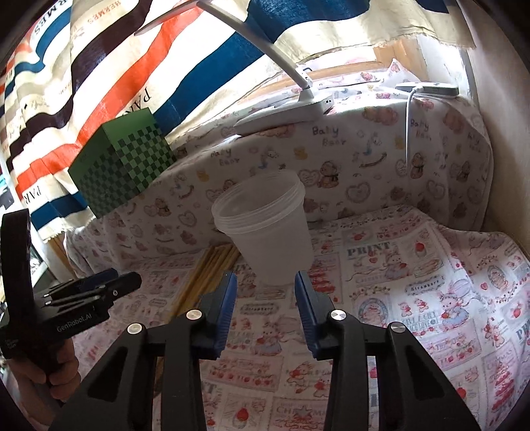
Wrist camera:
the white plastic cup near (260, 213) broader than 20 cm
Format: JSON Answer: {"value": false}
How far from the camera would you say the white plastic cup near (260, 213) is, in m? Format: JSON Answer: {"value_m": 0.168}
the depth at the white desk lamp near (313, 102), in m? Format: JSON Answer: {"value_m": 0.188}
